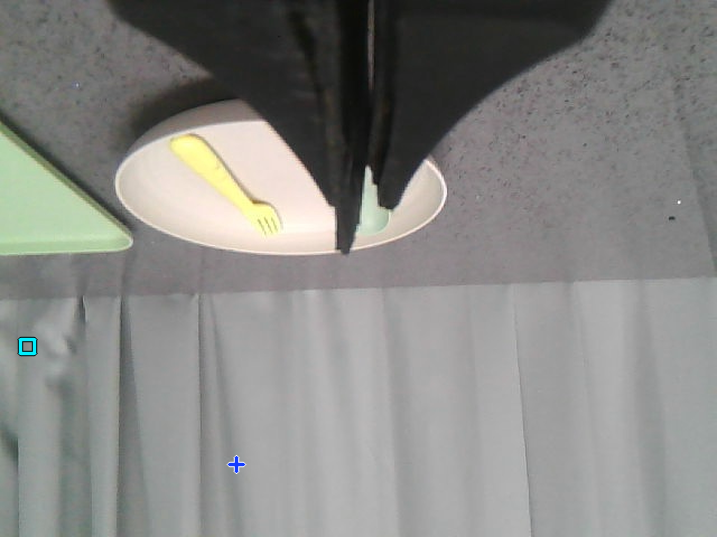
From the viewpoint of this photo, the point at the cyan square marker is 76 centimeters away.
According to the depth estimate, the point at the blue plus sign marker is 72 centimeters from the camera.
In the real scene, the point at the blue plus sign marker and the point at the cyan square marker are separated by 33 centimeters, point to point.
